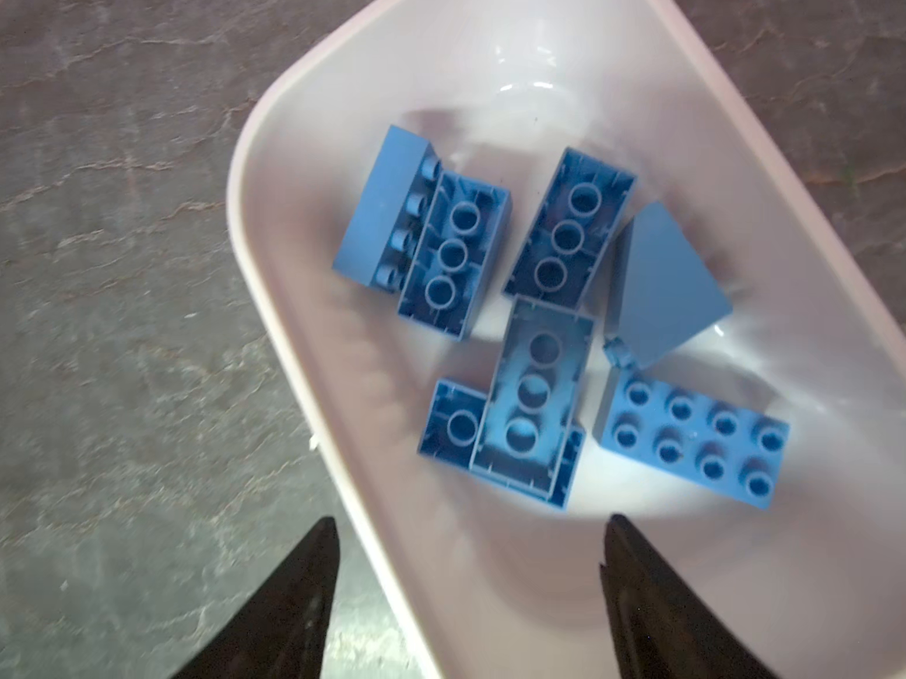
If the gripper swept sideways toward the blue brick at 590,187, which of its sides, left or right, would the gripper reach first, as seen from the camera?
Left.
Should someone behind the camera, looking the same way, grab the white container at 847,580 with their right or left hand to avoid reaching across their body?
Right.
